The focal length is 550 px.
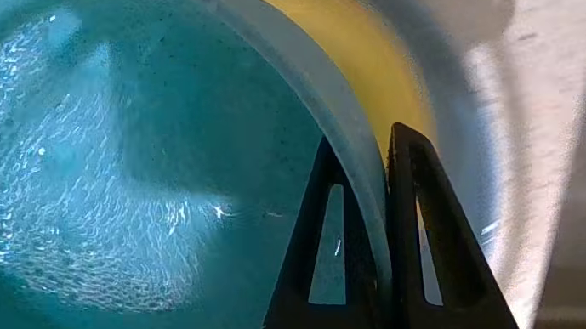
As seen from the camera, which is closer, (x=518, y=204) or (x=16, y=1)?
(x=16, y=1)

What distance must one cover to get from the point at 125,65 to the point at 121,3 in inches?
0.74

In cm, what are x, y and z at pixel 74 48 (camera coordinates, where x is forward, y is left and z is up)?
(16.4, 6.4, 3.4)

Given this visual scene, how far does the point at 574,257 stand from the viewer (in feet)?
1.600

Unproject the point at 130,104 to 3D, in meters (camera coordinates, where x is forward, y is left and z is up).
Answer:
(0.171, 0.050, 0.018)

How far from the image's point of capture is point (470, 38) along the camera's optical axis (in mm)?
196

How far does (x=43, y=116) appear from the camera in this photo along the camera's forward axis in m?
0.170

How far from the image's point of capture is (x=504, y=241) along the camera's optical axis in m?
0.222

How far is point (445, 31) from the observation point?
195 mm

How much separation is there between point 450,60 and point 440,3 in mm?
21

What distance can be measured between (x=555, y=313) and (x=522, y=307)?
30.9cm

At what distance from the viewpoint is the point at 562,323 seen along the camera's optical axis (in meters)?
0.489

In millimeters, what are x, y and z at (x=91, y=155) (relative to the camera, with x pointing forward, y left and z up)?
(174, 63, 3)

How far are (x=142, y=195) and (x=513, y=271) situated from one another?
0.502ft

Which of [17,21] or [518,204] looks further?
[518,204]

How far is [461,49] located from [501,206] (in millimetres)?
66

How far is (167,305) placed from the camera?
0.594 ft

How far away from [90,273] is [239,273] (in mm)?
48

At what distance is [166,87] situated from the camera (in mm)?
167

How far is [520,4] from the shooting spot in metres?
0.194
